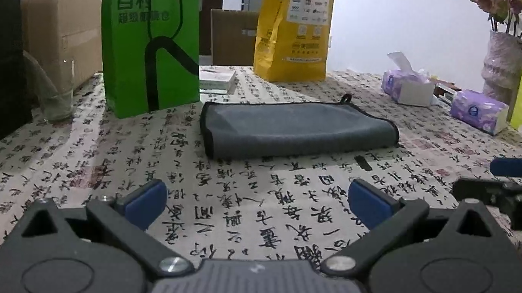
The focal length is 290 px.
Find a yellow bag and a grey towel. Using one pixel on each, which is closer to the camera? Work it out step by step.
Yellow bag: at (294, 20), depth: about 66.6 cm
Grey towel: at (307, 128), depth: about 42.2 cm
Depths: 42.2 < 66.6
Closer to the camera: grey towel
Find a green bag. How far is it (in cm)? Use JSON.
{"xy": [150, 35], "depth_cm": 44.2}
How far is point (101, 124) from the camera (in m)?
0.421
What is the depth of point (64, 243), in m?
0.056
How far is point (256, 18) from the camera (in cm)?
140.0
